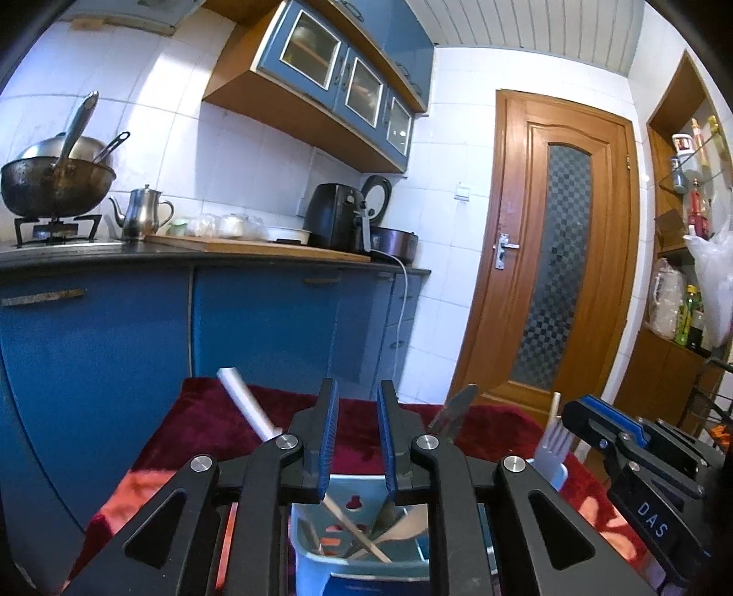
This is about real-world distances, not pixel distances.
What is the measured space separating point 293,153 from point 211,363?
40.72 inches

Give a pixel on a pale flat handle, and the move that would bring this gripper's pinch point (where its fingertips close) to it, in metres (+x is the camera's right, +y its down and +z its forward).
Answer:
(247, 405), offset (-0.068, 0.021, 0.025)

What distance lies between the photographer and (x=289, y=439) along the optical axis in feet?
0.253

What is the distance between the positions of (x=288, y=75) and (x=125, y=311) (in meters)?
0.799

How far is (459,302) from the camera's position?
1.418 m

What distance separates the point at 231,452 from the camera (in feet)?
0.854

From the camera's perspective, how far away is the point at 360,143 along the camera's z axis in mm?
1096

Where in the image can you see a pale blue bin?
(316, 564)

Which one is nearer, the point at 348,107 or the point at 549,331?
the point at 348,107

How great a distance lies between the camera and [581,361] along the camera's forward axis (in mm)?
1098

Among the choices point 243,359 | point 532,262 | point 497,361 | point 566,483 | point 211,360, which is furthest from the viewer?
point 497,361

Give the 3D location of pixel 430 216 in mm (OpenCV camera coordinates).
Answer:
(380, -526, 1437)

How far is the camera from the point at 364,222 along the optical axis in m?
1.073

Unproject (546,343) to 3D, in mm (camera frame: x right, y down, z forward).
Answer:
(937, 149, 1199)

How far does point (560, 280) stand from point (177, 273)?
58.39 inches

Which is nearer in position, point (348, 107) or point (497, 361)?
point (348, 107)

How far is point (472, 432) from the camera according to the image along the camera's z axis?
37.7cm

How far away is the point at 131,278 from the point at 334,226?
32.29 inches

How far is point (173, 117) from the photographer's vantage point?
2.012 feet

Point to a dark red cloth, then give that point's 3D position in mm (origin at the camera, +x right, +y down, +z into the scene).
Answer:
(206, 412), at (-199, 128, 312)
